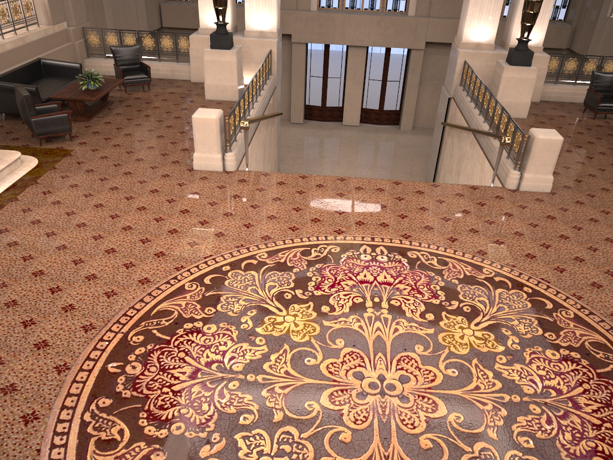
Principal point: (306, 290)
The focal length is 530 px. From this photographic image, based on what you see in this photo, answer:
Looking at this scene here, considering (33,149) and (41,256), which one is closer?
(41,256)

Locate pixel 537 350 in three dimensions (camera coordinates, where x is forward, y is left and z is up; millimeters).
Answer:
(4861, -2132, -548)

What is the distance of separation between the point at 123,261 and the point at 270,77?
7.46 metres

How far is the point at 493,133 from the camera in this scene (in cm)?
779

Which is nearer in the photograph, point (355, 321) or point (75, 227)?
point (355, 321)

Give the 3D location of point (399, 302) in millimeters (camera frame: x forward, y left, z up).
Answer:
(5395, -952, -119)

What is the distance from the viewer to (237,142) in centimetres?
828

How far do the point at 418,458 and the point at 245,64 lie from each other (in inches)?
410

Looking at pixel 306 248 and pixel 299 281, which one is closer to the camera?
pixel 299 281

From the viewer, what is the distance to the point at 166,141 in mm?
8903

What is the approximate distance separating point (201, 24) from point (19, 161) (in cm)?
587

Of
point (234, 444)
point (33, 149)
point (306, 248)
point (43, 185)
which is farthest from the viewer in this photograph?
point (33, 149)

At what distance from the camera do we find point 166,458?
3743 mm

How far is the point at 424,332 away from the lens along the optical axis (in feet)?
16.4

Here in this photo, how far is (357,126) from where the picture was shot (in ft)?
63.6

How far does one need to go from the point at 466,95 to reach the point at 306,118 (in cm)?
945

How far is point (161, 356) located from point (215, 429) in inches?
38.3

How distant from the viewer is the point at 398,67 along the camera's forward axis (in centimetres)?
1834

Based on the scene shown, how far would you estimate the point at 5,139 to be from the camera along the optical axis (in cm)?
868

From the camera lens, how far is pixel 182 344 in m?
4.74

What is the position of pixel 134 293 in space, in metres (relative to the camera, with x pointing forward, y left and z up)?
(5.33, 1.74, -0.03)

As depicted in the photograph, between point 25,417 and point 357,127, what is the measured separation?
56.4ft

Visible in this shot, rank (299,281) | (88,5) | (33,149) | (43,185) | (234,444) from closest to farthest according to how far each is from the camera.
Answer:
(234,444)
(299,281)
(43,185)
(33,149)
(88,5)
